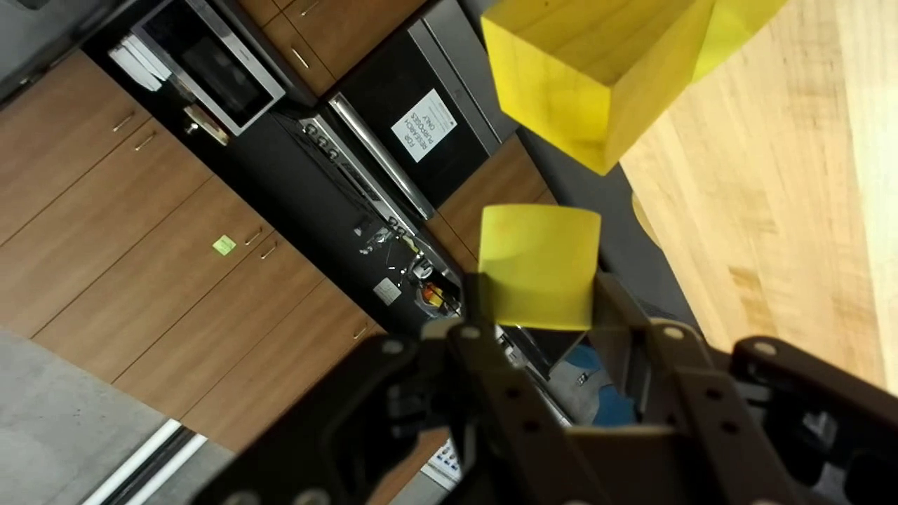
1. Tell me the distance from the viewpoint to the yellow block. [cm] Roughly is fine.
15 centimetres
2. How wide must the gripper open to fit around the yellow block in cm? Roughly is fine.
4 centimetres
